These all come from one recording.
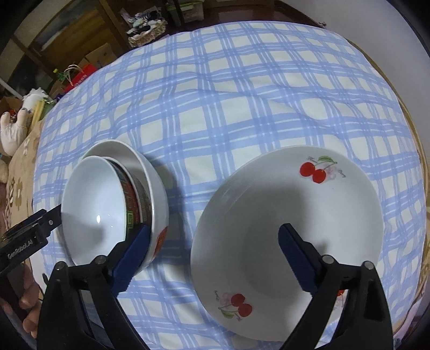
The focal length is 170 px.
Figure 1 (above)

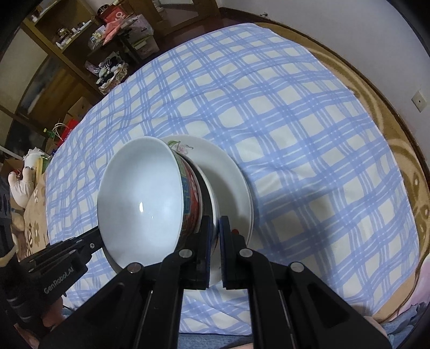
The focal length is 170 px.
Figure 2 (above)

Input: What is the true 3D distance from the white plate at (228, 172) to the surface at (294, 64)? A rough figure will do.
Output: Estimated: 25 cm.
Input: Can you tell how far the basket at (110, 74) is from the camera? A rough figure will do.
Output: 88 cm from the camera.
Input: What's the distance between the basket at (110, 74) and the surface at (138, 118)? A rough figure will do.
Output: The distance is about 110 cm.
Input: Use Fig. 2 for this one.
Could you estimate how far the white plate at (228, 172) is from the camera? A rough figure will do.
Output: Approximately 17 cm.
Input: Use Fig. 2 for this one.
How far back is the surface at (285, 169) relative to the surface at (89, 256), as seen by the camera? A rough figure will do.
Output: It's 9 cm deeper.
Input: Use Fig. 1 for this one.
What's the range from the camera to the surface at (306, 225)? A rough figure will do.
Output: That's 14 cm.
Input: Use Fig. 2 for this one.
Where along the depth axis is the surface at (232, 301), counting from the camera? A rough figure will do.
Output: The depth is 15 cm.
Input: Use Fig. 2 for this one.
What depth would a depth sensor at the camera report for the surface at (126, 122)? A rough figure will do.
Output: 29 cm or so.
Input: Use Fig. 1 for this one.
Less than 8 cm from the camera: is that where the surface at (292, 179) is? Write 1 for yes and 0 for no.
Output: 0
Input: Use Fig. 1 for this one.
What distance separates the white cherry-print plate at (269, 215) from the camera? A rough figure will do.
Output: It's 14 cm away.
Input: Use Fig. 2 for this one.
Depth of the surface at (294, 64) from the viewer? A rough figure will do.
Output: It's 23 cm away.
